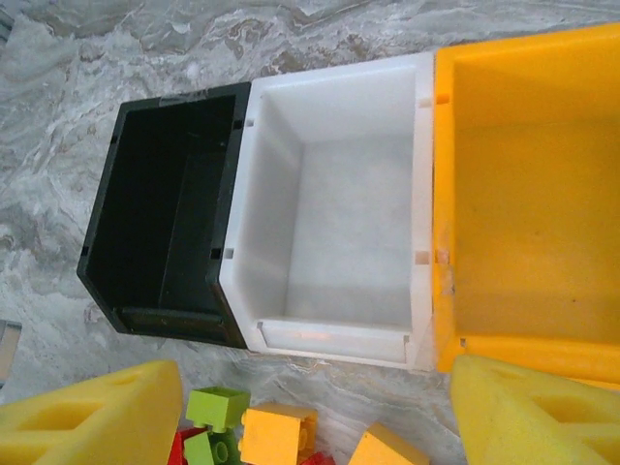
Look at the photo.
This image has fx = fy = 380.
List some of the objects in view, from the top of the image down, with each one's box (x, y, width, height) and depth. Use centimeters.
- yellow plastic bin: [434, 23, 186, 364], 25.0 cm
- white plastic bin: [220, 53, 213, 315], 28.8 cm
- black plastic bin: [78, 82, 172, 266], 32.0 cm
- green toy block: [186, 387, 64, 46], 25.2 cm
- yellow toy block: [239, 403, 79, 62], 23.4 cm

